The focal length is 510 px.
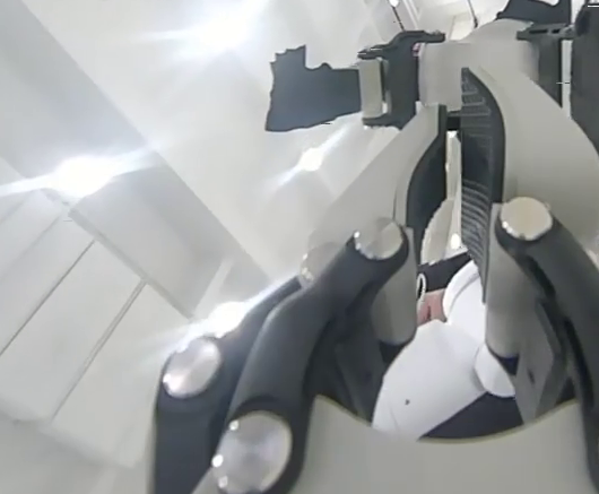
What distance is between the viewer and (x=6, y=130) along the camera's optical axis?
3.94m

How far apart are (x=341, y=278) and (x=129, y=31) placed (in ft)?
15.82

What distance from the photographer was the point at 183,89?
4710 mm

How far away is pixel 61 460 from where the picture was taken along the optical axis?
4.46 meters

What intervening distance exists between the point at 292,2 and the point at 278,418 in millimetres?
6048

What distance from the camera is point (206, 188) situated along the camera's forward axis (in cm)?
493.2

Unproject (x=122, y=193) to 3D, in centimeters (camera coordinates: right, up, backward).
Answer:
(-132.4, 49.1, -455.8)

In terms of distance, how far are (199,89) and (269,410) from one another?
5032 millimetres

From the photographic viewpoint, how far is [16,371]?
13.689 ft

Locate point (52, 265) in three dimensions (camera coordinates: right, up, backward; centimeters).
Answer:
(-157.9, -1.8, -422.0)

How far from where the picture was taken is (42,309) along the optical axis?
4.22 m

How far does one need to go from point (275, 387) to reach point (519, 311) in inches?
1.71

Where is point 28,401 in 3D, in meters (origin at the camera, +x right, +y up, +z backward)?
(-1.589, -0.847, -4.249)

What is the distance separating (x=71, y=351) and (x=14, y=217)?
1.00m

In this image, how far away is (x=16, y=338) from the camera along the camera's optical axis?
4.14m

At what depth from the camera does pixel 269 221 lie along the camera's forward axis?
5450mm

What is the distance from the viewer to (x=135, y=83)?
14.506ft
